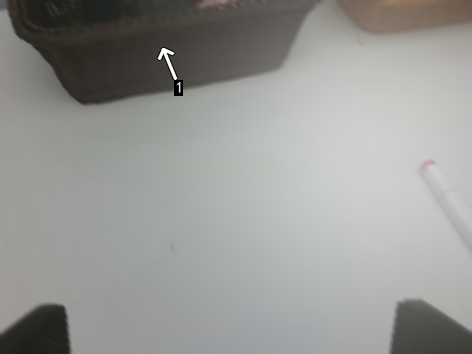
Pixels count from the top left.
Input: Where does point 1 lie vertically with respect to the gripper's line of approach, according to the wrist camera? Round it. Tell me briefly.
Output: Just 5 cm up.
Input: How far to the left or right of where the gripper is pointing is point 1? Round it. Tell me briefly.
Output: 5 cm to the left, approximately.
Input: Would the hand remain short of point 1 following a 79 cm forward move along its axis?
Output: No.
